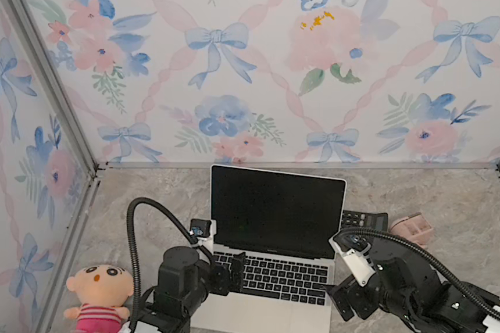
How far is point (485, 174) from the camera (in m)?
1.220
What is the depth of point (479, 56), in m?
1.006
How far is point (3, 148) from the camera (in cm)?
86.8
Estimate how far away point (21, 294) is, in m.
0.935
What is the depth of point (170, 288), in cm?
66.2
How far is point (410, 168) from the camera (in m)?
1.230
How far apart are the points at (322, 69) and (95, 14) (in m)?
0.516
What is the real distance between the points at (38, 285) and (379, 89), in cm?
93.7
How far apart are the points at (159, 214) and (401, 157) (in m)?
0.790
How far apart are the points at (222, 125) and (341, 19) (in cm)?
40.4
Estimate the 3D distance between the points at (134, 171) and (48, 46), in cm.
37.3
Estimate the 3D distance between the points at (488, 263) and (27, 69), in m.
1.148
